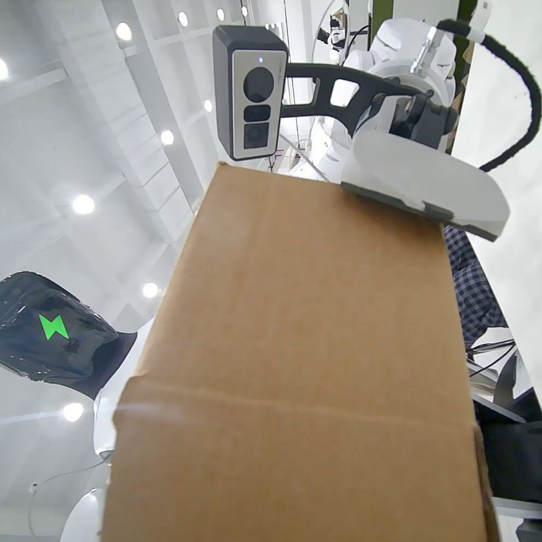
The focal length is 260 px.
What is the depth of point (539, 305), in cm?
28.6
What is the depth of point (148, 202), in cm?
428.5
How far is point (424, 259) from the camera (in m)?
0.077
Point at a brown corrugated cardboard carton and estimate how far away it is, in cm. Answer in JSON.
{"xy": [294, 418], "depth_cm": 5.4}
